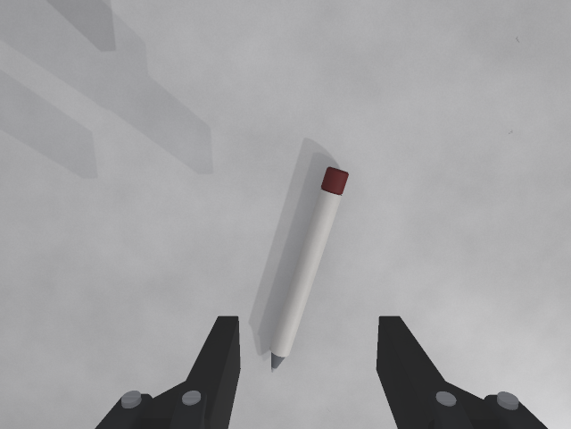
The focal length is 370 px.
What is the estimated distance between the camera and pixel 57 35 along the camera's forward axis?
197 millimetres

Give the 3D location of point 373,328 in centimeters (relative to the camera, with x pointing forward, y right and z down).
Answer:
(23.7, 5.7, 7.4)

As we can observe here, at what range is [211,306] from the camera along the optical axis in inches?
9.11

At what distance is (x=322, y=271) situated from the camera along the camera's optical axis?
228 mm

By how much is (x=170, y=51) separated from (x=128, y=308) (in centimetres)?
15.6

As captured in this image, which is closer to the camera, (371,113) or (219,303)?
(371,113)

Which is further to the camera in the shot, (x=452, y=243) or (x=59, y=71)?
(x=452, y=243)

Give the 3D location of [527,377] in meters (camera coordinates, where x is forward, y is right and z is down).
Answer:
(0.248, 0.164, 0.110)

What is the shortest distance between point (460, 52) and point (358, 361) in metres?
0.20

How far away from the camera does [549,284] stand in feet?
0.77

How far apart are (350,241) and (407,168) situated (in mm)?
55

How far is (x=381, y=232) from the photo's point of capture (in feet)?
0.74

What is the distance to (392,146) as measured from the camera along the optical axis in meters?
0.21

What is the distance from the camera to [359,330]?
237mm

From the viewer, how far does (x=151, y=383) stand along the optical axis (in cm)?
24.2

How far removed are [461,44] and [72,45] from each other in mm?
213

